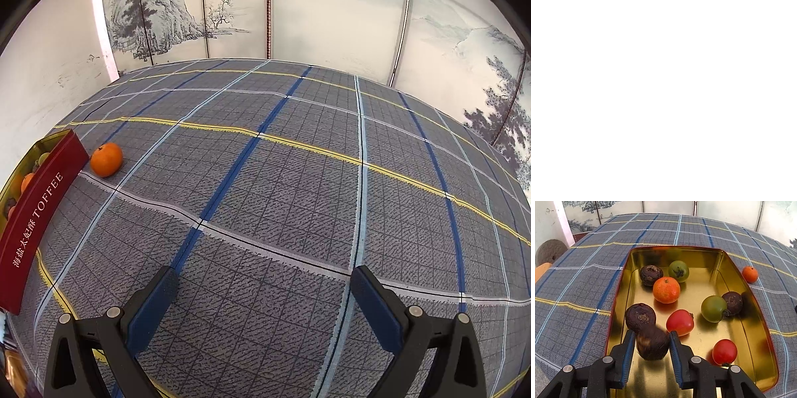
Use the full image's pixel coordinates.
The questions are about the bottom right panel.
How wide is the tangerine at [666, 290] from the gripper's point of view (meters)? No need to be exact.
0.04 meters.
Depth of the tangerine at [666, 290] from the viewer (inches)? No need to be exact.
7 inches.
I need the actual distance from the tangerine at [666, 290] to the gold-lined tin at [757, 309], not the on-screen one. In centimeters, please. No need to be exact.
13 centimeters.
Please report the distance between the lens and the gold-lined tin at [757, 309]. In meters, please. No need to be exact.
0.13 meters.
